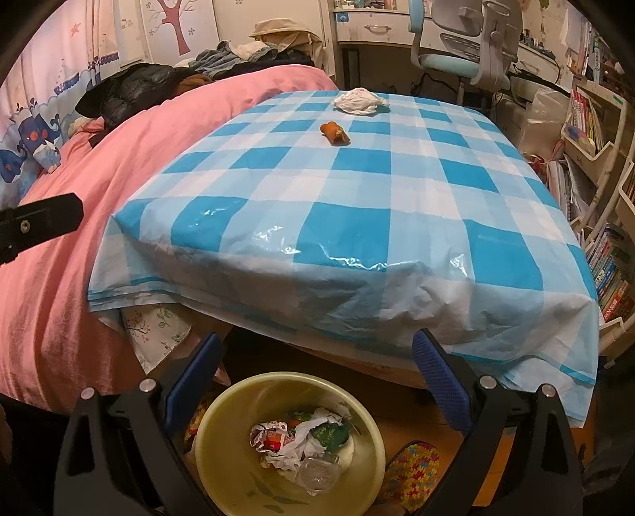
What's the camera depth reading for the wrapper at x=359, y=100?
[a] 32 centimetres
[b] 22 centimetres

a

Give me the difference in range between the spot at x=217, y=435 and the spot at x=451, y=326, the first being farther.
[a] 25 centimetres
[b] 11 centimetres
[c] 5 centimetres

b

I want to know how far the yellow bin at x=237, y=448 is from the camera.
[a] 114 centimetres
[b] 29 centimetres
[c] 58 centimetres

b

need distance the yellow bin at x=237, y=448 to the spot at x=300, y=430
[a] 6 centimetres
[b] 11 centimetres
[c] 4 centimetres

b

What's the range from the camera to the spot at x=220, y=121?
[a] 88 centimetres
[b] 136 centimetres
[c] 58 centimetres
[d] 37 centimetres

d

